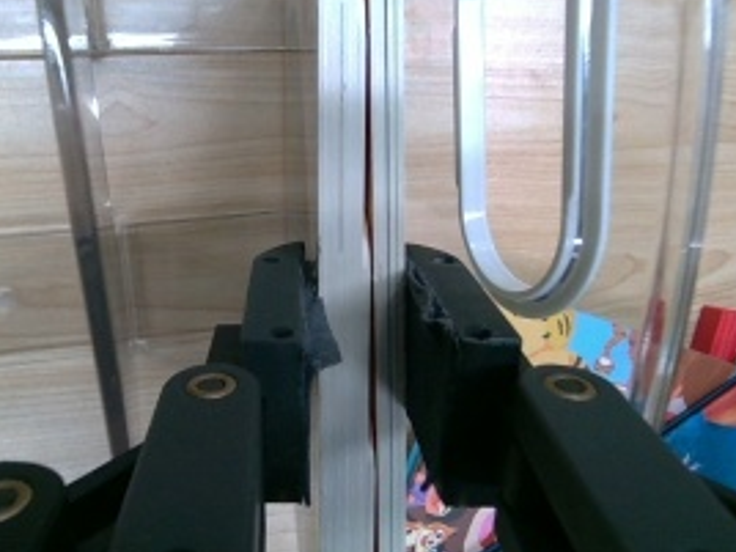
what is distance between the spot at pixel column 715, row 251 and the spot at pixel column 704, row 256
(in centimetres)

0.6 centimeters

what is distance between the spot at pixel column 536, row 146 and the spot at pixel column 251, row 396
(in centimetres)

21.0 centimeters

what is distance between the spot at pixel column 424, row 517 and the spot at pixel column 685, row 383
(in centimetres)

13.0 centimeters

depth check: the spot at pixel column 273, row 270 vs the spot at pixel column 715, row 251, which is farther

the spot at pixel column 715, row 251

What's the camera depth reading for the spot at pixel column 536, row 146 (centimetres)?

25.2 centimeters

What's nearer the camera in this picture, the spot at pixel column 704, row 256 or the spot at pixel column 424, row 517?

the spot at pixel column 424, row 517

Given the spot at pixel column 685, row 383 and the spot at pixel column 251, row 396, return the one farther from the camera.

the spot at pixel column 685, row 383

